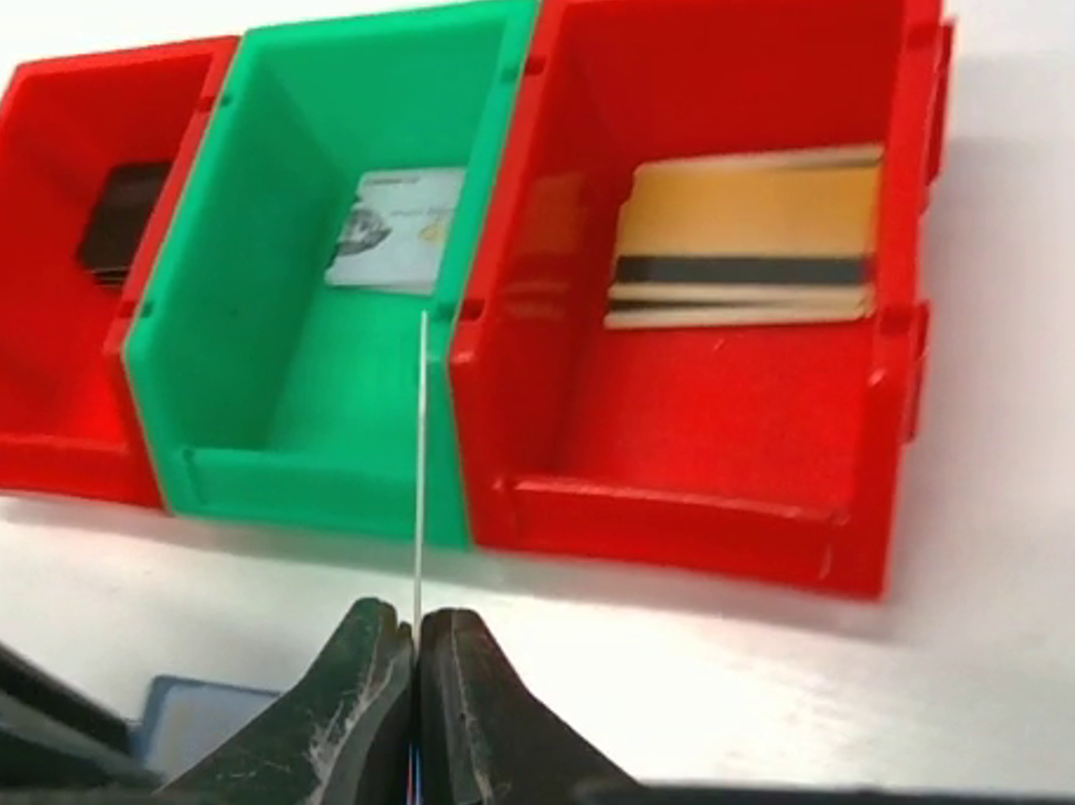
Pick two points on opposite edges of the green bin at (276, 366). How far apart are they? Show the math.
Physical size ~ 17.9 cm
Opposite edges: (287, 524), (351, 20)
Size in pixels = sqrt((351 - 287)**2 + (524 - 20)**2) = 508 px
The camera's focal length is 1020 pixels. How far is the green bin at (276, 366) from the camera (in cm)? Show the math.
Depth = focal length * physical size / size in pixels = 1020 * 17.9 / 508 = 35.9 cm
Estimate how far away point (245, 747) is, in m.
0.089
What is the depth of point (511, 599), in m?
0.336
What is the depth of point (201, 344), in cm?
35.5
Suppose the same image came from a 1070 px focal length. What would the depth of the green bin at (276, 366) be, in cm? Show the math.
Depth = focal length * physical size / size in pixels = 1070 * 17.9 / 508 = 37.7 cm
